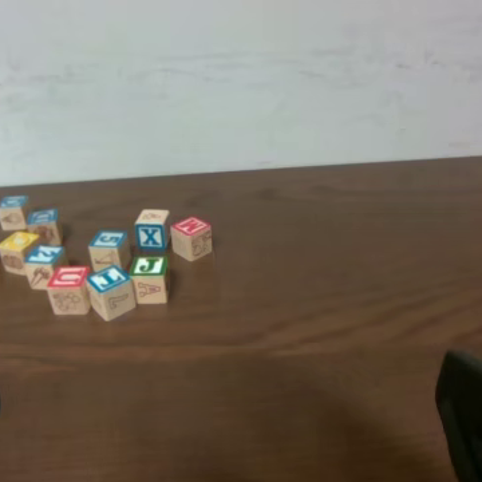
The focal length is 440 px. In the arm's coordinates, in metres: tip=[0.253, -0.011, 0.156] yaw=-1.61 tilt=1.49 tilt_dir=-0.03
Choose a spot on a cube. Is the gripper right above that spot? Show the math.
Cube: at (66, 287)
Spot straight below the gripper: below the picture
Offset right in the picture ≈ -0.129 m
Offset up in the picture ≈ 0.227 m
Picture right, in the arm's axes = (cos(yaw), sin(yaw)) = (cos(-1.61), sin(-1.61)) = (-0.039, -0.999)
Picture up, in the arm's axes = (-sin(yaw), cos(yaw)) = (0.999, -0.039)
Move = offset right × picture right + offset up × picture up = -0.129 × (-0.039, -0.999) + 0.227 × (0.999, -0.039) = (0.232, 0.120) m
Target = tip + move = (0.253, -0.011) + (0.232, 0.120) = (0.485, 0.109) m
Distance to move = √(0.232² + 0.120²) = 0.261 m
Lined up (within 0.02 m)? 0.261 ≥ 0.02, so no
